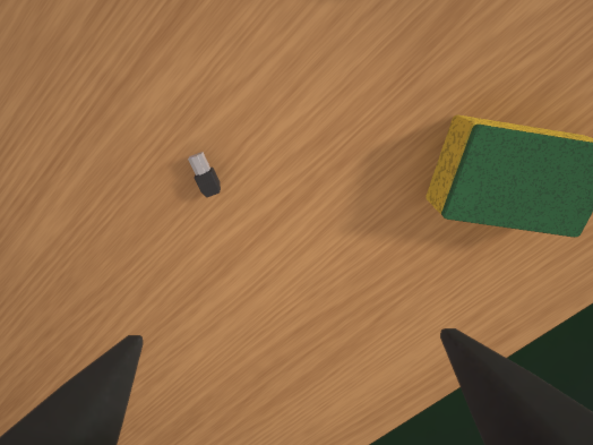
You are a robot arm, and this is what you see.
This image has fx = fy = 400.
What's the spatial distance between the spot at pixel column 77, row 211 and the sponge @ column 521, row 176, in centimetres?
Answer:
35.0cm
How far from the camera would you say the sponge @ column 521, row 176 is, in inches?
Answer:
11.7in
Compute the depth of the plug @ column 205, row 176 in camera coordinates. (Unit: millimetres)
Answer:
307mm
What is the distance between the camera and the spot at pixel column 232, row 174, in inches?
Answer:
12.7in
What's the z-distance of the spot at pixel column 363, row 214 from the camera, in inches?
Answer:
13.6in
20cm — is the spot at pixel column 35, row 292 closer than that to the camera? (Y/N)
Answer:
N
